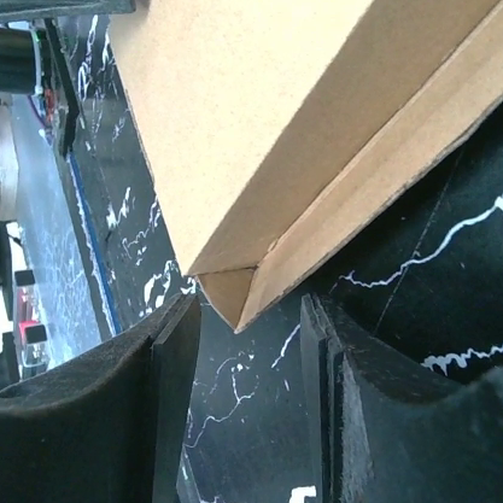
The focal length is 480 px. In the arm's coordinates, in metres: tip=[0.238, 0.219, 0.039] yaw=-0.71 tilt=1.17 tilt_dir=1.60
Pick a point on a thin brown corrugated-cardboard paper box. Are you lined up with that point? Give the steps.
Thin brown corrugated-cardboard paper box: pixel (298, 86)
Spot straight below the gripper: (283, 296)
Offset right in the image ~ 0.038 m
Offset up in the image ~ 0.057 m
Image right, in the arm's axes = (cos(yaw), sin(yaw)) = (cos(-0.71), sin(-0.71)) = (0.758, -0.652)
Image up, in the arm's axes = (-sin(yaw), cos(yaw)) = (0.652, 0.758)
Move = offset right * image right + offset up * image up = 0.038 * (0.758, -0.652) + 0.057 * (0.652, 0.758) = (0.066, 0.018) m
Goal = tip + move = (0.238, 0.219) + (0.066, 0.018) = (0.304, 0.237) m
Length of the move = sqrt(0.066**2 + 0.018**2) = 0.068 m
Lined up (within 0.02 m)? 0.068 >= 0.02, so no
